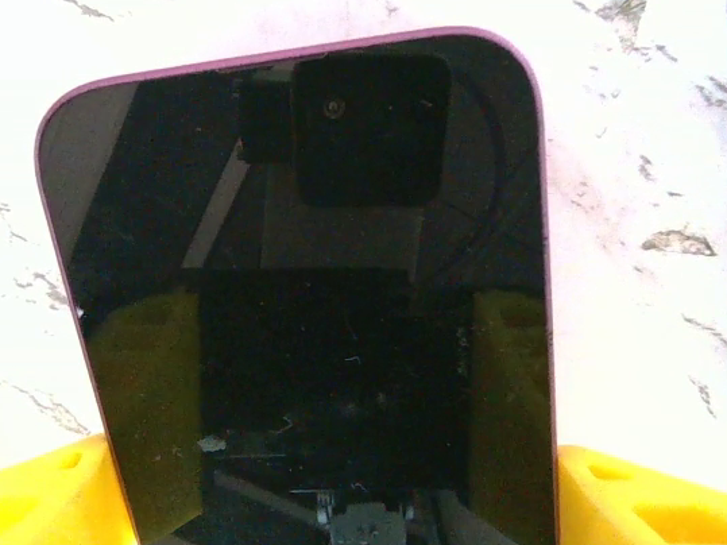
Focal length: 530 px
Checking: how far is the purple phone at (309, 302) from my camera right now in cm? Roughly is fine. 8 centimeters
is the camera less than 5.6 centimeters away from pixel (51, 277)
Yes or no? no
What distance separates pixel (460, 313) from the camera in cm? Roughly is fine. 8 centimeters
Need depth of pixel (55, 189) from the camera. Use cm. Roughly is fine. 7 centimeters
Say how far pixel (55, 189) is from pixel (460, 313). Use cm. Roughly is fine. 6 centimeters
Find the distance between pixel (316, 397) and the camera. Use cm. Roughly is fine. 8 centimeters
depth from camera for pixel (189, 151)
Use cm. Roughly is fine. 7 centimeters
